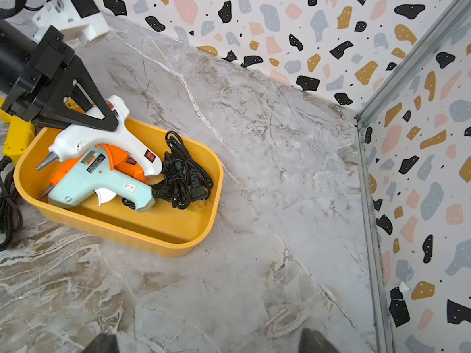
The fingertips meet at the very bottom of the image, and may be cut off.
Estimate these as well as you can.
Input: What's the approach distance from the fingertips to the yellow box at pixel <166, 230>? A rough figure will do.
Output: around 26 cm
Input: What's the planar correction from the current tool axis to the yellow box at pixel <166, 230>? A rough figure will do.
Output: left 7 cm and down 13 cm
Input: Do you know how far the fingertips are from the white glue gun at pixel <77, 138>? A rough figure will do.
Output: around 28 cm
